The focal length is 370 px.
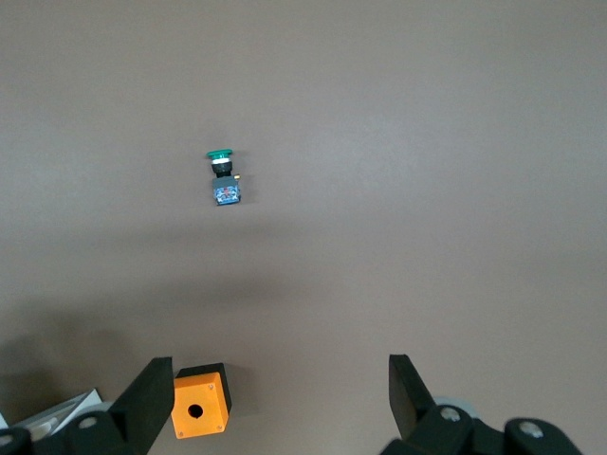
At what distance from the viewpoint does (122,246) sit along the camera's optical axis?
56.3 cm

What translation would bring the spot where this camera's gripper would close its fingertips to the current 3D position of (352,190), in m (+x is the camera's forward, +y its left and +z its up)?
(0.392, -0.081, 0.119)

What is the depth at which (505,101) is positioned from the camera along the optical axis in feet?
1.775

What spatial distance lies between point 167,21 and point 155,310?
0.432m

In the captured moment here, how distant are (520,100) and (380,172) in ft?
0.762

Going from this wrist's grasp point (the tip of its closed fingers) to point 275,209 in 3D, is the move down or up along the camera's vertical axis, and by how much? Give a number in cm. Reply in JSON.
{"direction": "up", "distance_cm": 9.0}

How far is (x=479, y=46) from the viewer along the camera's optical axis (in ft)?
1.742

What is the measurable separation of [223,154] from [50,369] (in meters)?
0.447

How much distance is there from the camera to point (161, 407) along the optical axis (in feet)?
0.452

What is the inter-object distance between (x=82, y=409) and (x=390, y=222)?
536 millimetres

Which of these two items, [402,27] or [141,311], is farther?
[141,311]

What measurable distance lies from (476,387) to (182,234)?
0.533 meters

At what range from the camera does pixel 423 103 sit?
1.773 ft

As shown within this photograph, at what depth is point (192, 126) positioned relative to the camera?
21.33 inches

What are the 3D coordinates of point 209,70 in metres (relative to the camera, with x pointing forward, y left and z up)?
(0.532, 0.141, 0.231)

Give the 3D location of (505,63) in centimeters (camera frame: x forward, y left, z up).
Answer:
(53.4, -29.4, 24.3)

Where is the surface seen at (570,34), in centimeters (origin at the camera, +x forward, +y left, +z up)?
(53.0, -38.5, 28.3)

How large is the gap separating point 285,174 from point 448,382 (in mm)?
426

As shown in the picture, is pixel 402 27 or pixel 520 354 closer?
pixel 402 27

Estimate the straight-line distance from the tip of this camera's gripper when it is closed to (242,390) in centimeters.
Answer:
48.4

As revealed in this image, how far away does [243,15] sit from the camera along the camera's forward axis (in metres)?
0.522

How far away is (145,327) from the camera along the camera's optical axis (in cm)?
57.9

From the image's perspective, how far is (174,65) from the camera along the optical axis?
1.740 ft

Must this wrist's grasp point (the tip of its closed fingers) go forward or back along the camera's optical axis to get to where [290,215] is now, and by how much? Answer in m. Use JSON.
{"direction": "forward", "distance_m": 0.396}
